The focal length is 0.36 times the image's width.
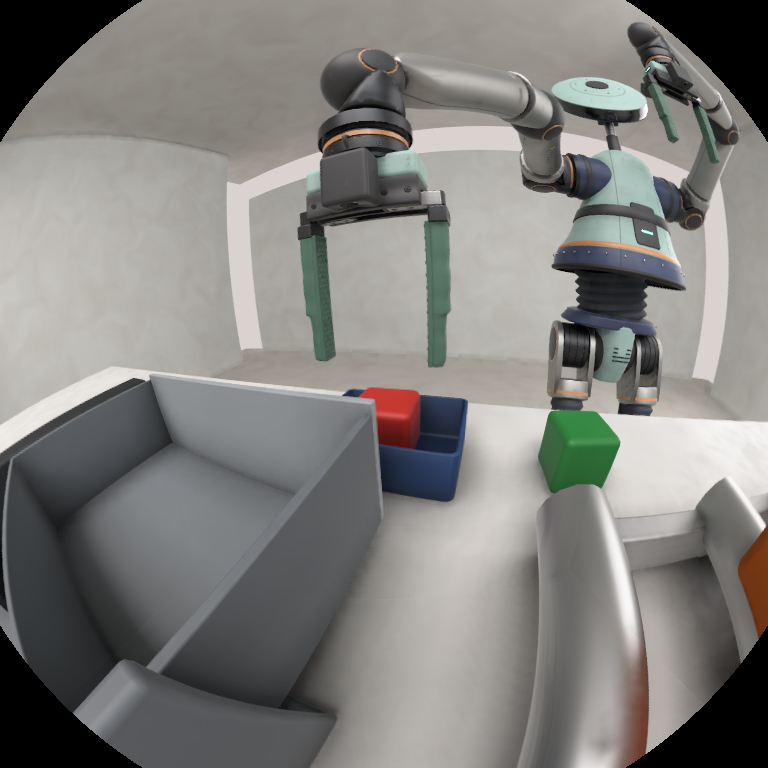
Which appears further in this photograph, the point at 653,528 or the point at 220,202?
the point at 220,202

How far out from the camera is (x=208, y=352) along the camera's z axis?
302.1 centimetres

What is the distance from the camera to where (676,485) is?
13.4cm

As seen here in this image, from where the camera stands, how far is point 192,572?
10.0 cm

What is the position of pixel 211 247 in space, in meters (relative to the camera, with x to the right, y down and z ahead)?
(-2.250, -1.781, 2.762)

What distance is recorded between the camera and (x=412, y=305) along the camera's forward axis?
322.6 centimetres

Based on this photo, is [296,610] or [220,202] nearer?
[296,610]

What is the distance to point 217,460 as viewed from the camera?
196 millimetres

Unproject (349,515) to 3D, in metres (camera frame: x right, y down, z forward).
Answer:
(-0.015, 0.056, 0.106)

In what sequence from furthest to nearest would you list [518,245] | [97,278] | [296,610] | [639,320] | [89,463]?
[518,245], [97,278], [639,320], [89,463], [296,610]

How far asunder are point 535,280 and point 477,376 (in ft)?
4.422

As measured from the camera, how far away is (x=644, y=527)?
0.290 feet

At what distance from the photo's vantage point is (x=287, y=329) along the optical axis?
3.957 m

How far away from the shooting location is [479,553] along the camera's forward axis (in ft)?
0.455

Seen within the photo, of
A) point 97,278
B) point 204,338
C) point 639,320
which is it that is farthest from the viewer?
point 204,338

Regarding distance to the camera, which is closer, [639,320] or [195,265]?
[639,320]

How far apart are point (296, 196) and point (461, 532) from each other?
4.240 metres

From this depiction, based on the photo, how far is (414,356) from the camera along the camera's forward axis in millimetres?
3398

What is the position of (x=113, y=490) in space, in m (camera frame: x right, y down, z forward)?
(-0.241, 0.095, 0.144)

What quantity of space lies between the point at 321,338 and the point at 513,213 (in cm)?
326.4

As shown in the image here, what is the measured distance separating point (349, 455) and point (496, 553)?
0.117 meters

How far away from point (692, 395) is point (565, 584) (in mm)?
3940
